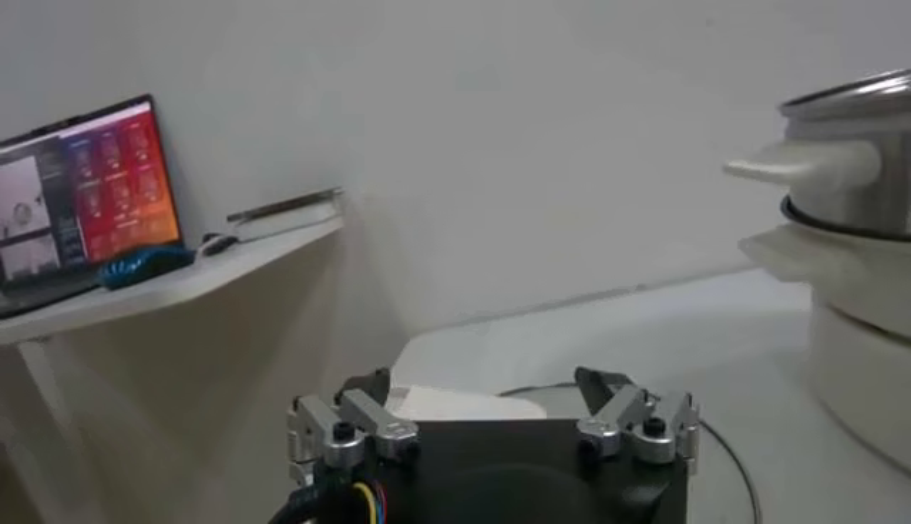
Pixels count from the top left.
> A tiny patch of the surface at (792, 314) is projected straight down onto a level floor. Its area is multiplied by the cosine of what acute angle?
About 0 deg
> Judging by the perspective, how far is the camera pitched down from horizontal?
About 13 deg
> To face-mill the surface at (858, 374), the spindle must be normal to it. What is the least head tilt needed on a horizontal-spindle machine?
About 3 deg
